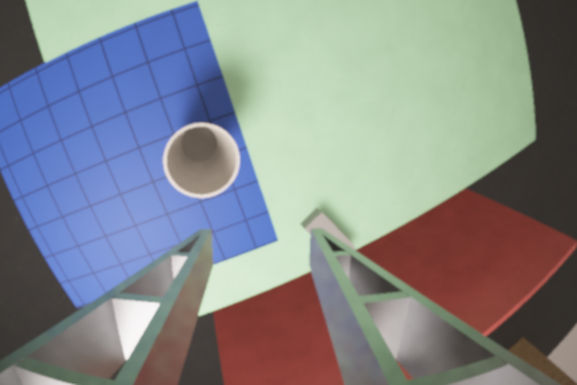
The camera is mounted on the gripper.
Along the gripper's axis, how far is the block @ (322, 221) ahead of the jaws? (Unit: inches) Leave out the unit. 13.1
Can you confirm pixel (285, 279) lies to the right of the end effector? Yes
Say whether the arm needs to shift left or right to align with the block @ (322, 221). right
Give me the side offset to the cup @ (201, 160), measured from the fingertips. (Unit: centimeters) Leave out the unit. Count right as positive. -7.9
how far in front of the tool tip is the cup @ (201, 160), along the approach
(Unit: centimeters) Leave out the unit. 30.2
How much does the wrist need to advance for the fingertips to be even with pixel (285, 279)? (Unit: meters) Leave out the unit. 0.357
